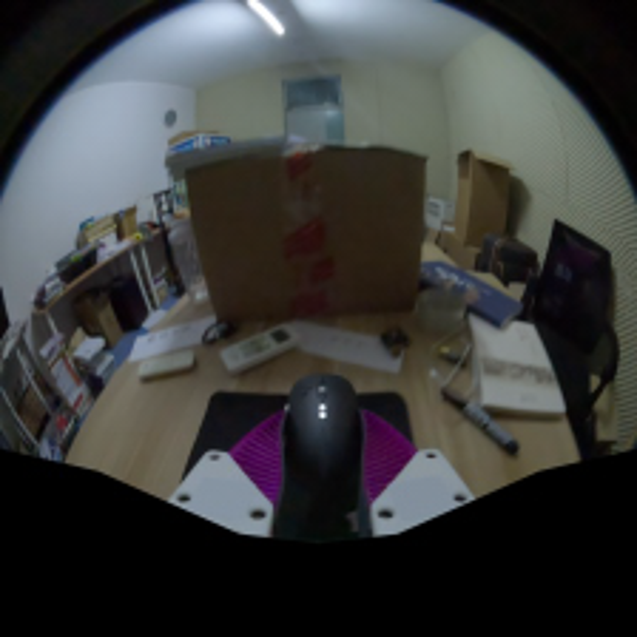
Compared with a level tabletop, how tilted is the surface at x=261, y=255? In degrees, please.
Around 89 degrees
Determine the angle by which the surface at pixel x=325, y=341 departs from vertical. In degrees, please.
Around 90 degrees
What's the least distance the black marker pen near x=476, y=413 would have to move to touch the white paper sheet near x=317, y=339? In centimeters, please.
Around 7 cm
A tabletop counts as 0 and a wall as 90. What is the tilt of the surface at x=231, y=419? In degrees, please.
Around 1 degree
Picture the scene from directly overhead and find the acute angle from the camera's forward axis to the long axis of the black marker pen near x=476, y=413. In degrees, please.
Around 26 degrees
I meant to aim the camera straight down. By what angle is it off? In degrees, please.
Around 57 degrees
